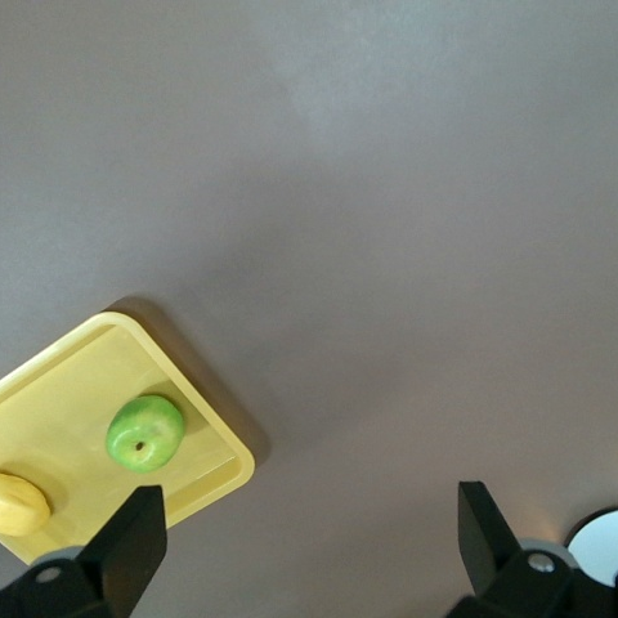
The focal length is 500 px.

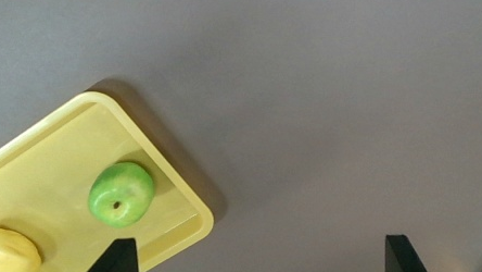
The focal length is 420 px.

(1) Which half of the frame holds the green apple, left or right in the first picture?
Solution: left
